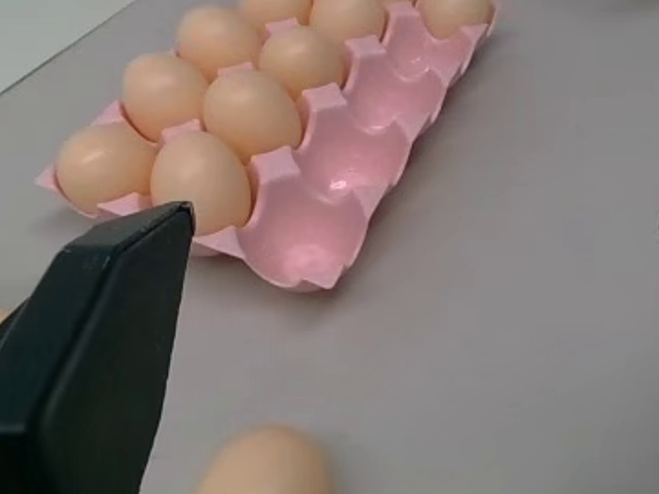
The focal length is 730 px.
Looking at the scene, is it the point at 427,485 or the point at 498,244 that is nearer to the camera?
the point at 427,485

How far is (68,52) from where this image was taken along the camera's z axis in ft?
1.35

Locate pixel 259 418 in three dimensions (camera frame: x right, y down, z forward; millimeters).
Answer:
(-24, 58, 250)

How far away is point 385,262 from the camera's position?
0.30 meters

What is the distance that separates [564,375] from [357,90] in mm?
163

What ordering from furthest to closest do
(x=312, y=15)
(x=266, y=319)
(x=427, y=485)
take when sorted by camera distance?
(x=312, y=15) → (x=266, y=319) → (x=427, y=485)

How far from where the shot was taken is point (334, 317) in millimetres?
278

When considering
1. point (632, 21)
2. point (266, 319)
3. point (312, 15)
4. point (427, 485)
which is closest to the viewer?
point (427, 485)

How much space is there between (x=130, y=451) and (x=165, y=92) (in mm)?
256

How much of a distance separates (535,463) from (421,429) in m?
0.04

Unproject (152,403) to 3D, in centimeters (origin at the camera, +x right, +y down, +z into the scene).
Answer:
(-2.1, 1.9, 8.8)

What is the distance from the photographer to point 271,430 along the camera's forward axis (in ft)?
0.72

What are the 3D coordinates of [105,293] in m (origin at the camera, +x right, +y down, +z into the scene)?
(-0.022, 0.005, 0.073)

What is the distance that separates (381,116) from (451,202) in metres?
0.06

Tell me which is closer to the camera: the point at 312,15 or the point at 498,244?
the point at 498,244

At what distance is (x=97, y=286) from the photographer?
7.3cm

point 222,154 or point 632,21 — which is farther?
point 632,21

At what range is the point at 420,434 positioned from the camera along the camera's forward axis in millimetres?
242

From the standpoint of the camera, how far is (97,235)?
8.6 centimetres

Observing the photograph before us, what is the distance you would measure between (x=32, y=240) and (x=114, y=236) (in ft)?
0.82

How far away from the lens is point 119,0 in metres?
0.45

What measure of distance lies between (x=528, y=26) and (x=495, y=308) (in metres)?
0.22

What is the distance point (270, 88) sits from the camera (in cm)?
30.5
